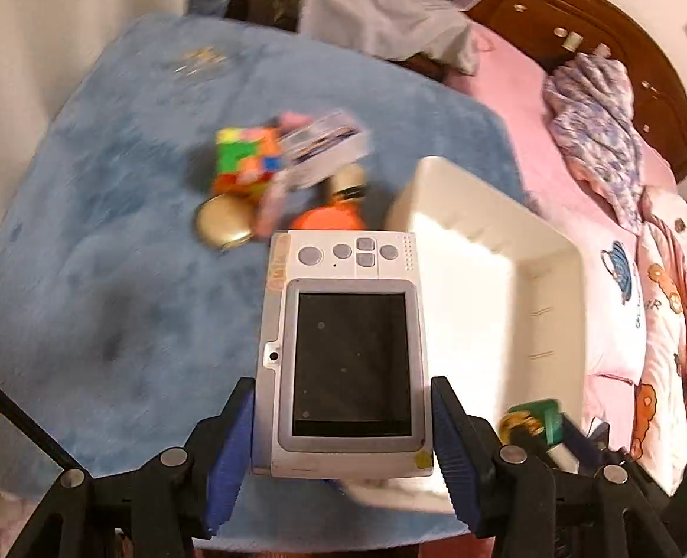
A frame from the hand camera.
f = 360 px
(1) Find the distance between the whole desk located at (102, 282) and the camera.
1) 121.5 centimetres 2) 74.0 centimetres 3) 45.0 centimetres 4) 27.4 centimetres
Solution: 4
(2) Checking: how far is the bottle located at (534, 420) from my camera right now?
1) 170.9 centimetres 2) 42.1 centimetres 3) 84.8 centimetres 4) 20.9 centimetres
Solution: 4
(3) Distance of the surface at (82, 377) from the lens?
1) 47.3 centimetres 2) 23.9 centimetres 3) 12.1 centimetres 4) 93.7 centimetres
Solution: 2
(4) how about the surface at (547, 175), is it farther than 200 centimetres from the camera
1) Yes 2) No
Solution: 2
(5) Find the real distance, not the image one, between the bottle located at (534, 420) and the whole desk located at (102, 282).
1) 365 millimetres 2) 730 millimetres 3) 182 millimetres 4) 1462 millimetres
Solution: 1
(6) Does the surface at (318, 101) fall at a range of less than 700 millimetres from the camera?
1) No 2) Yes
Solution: 2
